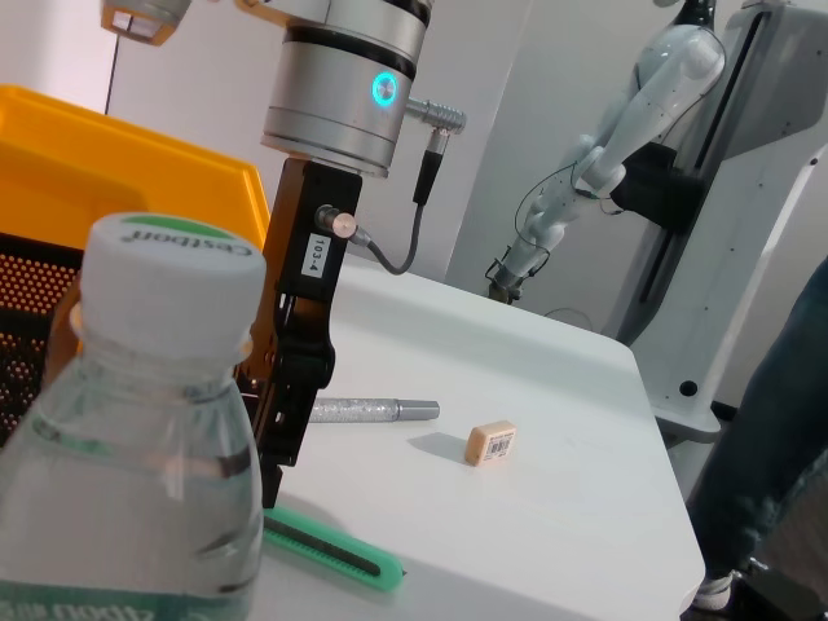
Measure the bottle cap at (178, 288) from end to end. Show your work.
Actual size: about 3.1 cm
Edge pixels: (81, 269), (257, 305)
Size in the image = sqrt((257 - 81)^2 + (305 - 269)^2) = 180 px
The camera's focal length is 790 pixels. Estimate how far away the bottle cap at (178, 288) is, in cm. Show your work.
Depth = focal length * actual size / size in the image = 790 * 3.1 / 180 = 13.6 cm
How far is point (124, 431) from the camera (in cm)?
14.4
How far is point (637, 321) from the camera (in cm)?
207.3
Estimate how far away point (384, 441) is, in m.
0.47
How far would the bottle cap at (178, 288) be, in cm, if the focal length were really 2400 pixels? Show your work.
Depth = focal length * actual size / size in the image = 2400 * 3.1 / 180 = 41.3 cm
